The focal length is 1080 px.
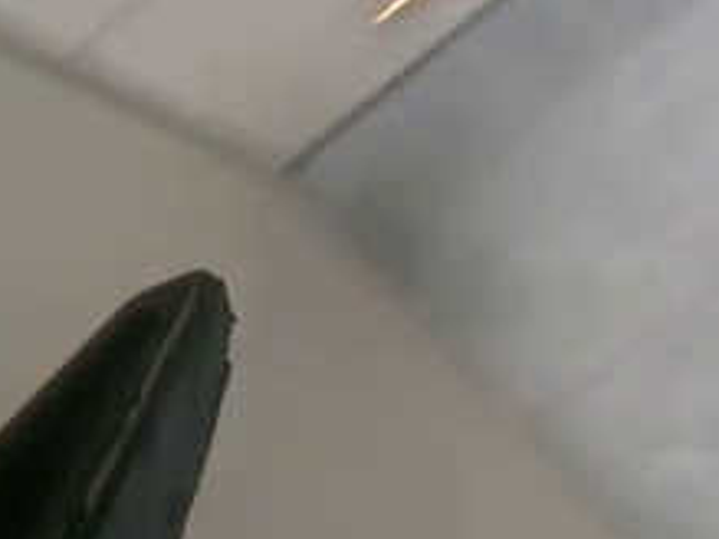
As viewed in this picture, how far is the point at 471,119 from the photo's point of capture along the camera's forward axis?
0.844m

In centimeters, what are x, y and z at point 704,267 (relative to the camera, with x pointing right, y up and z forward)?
(25.3, 0.1, 76.0)

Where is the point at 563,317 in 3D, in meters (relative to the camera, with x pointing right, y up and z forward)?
(0.154, -0.036, 0.794)

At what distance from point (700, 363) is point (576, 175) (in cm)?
17.0

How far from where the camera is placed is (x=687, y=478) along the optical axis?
739mm

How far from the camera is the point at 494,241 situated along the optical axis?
2.695 ft

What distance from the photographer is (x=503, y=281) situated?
2.673ft

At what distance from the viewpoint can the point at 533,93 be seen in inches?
32.52

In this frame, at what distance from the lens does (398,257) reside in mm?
853

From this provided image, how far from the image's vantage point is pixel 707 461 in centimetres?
73.6

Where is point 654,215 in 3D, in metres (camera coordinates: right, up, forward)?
(0.220, 0.040, 0.777)

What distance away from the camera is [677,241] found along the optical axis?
76.9cm

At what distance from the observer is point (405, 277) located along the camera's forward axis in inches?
33.39
